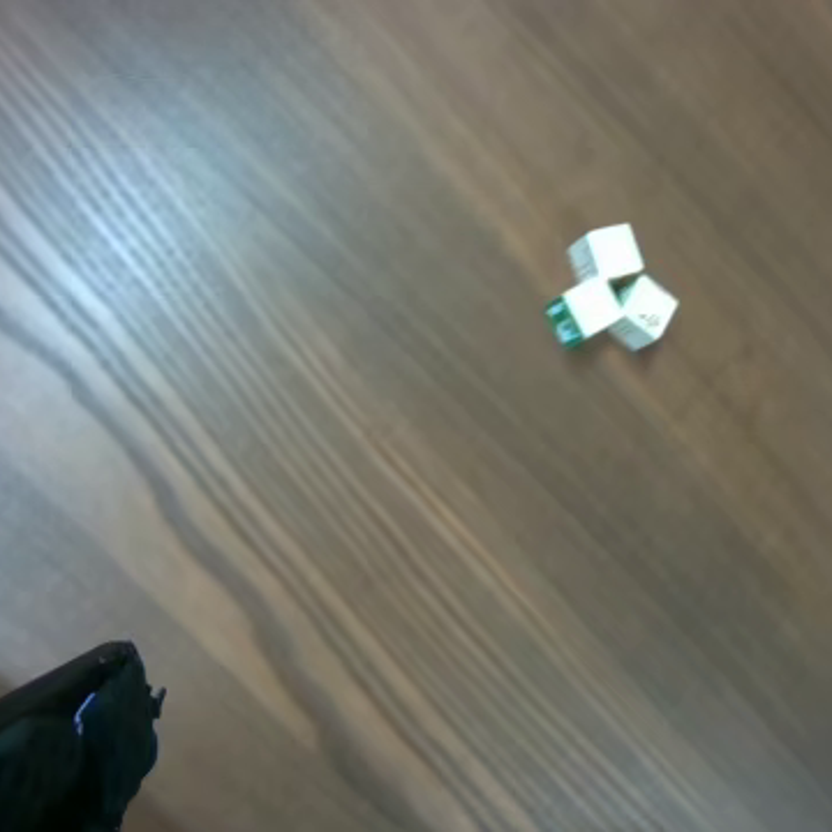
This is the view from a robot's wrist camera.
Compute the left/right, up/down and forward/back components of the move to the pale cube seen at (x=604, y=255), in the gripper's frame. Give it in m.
0.052 right, 0.037 down, 0.374 forward
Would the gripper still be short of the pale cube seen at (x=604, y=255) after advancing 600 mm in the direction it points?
no
